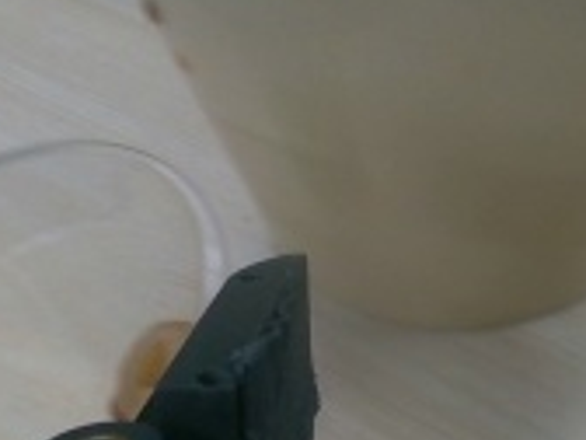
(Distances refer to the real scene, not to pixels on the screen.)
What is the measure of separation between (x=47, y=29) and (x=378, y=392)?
22.0 centimetres

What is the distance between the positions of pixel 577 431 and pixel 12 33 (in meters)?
0.278

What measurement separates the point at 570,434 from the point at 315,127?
10.7cm

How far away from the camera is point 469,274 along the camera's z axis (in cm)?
19.4

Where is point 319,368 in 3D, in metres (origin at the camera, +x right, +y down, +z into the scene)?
(0.008, 0.043, 0.219)

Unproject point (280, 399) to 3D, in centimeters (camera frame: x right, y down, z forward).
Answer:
(-0.1, 2.0, 8.4)

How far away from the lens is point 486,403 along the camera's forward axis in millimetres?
201

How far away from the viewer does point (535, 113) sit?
0.145 meters

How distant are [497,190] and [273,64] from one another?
0.057 m

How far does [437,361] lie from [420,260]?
38 mm

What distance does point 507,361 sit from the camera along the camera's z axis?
20.6 cm

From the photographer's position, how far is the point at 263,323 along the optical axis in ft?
0.277

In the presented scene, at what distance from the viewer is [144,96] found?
11.89 inches

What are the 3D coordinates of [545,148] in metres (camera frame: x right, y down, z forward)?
(0.053, -0.015, 0.154)

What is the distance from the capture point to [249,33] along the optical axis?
0.140 m

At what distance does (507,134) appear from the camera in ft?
0.493

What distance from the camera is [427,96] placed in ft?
0.469

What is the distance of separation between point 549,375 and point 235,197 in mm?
120
